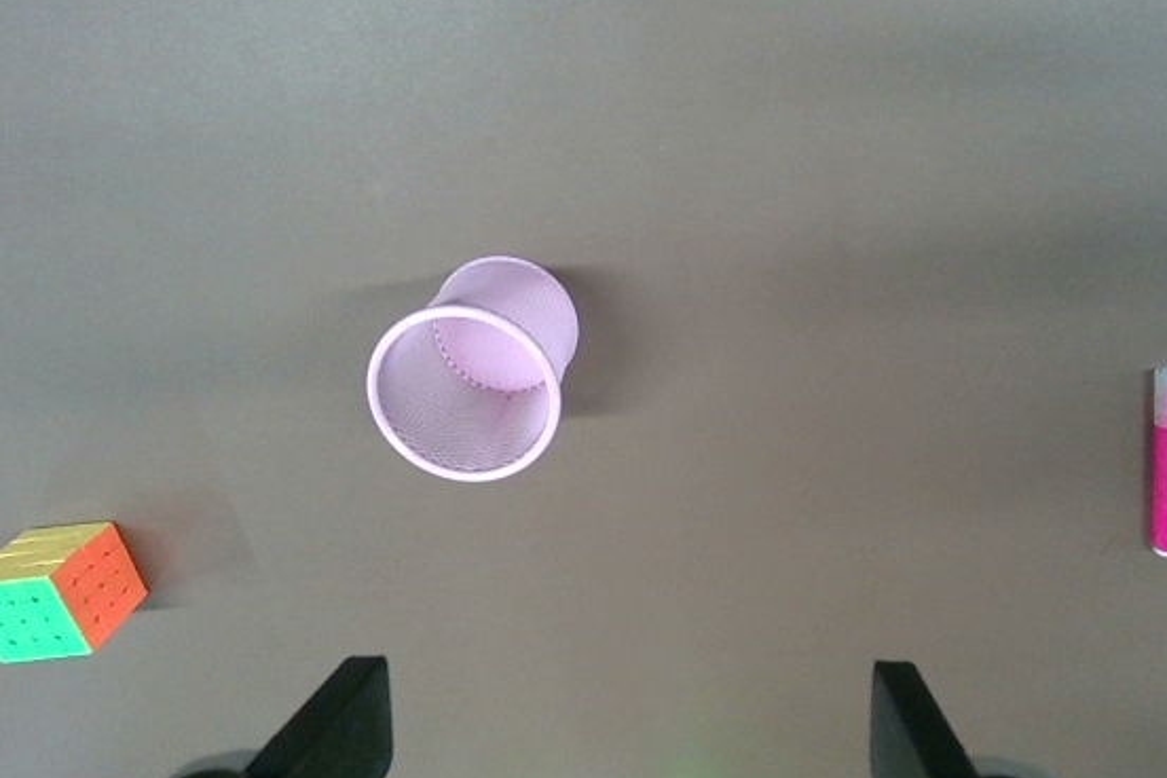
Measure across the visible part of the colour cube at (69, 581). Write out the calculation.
Physical size ≈ 8.5 cm
Endpoints: (65, 524), (76, 657)
Size in the image = sqrt((76 - 65)^2 + (657 - 524)^2) = 133 px
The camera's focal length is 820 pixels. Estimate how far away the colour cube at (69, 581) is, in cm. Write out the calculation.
Distance from the camera = focal length * physical size / size in the image = 820 * 8.5 / 133 = 52.4 cm
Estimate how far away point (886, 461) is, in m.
0.51
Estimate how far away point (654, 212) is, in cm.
44.0
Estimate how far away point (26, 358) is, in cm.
47.9
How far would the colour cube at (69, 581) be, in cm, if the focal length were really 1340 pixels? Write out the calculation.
Distance from the camera = focal length * physical size / size in the image = 1340 * 8.5 / 133 = 85.6 cm
